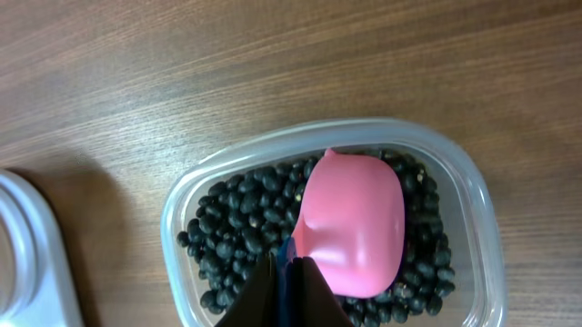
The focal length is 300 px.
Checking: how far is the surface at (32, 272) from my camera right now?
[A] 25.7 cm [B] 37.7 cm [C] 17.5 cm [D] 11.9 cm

[A]

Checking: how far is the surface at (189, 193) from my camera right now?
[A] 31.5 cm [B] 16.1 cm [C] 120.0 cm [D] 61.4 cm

[B]

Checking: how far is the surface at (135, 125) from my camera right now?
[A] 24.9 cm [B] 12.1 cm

[A]

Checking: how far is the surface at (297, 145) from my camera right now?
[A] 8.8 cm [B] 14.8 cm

[B]

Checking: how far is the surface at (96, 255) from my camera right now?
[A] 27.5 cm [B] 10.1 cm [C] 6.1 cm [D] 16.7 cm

[A]

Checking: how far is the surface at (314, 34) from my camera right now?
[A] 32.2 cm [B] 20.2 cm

[B]

